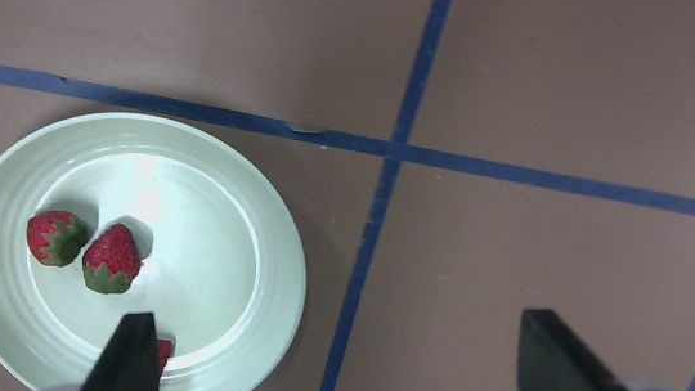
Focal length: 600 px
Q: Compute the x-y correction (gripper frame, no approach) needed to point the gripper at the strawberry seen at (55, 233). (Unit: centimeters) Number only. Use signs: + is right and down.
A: [-14.4, 2.5]
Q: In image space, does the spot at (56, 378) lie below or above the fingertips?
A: below
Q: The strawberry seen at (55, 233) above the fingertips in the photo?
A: yes
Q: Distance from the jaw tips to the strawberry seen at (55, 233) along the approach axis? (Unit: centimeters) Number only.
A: 16.3
